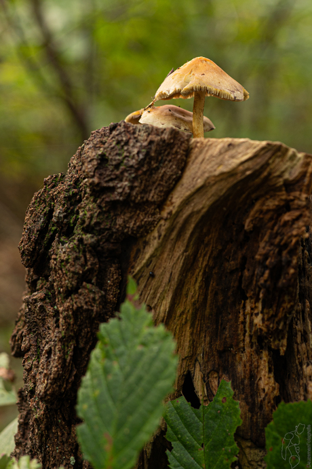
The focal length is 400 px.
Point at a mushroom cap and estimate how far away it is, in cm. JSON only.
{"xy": [201, 82], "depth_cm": 18.1}
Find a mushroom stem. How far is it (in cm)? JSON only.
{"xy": [198, 114], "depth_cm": 20.0}
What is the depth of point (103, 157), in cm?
16.1
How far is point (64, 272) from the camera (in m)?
0.16
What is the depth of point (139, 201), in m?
0.16
